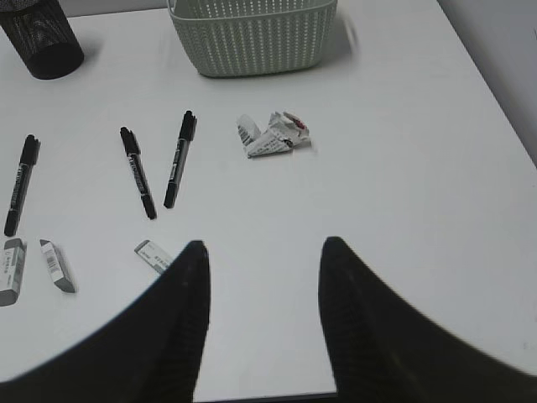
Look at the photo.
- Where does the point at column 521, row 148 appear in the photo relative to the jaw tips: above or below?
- The point at column 521, row 148 appears above the jaw tips in the photo.
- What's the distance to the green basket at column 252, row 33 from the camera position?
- Its depth is about 18.6 inches.
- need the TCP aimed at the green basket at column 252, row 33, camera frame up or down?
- Up in the wrist-cam view.
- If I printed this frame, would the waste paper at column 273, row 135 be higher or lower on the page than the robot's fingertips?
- The waste paper at column 273, row 135 is higher in the frame.
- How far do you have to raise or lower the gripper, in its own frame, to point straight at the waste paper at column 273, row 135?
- The gripper should go 2.3 inches down.
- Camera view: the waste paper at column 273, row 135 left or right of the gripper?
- My answer: right.
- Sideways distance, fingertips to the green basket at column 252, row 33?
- For the green basket at column 252, row 33: 0.3 inches left.
